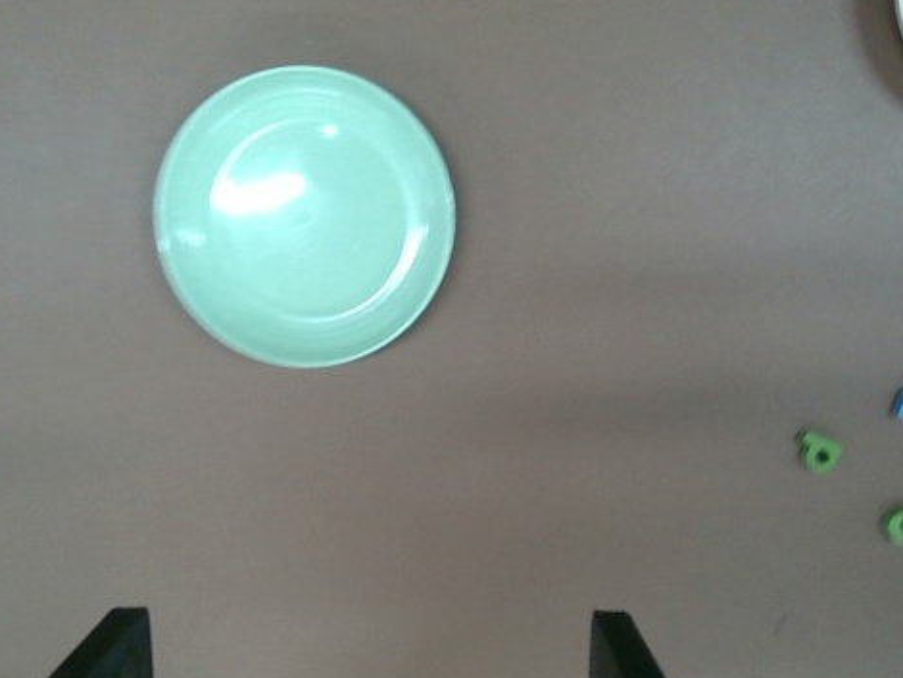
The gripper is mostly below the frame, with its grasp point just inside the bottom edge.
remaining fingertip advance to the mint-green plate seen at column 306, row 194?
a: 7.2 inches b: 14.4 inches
b
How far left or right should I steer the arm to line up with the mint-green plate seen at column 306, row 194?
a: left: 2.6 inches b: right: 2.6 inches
a
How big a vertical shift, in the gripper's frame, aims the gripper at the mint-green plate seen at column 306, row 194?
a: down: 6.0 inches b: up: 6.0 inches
b
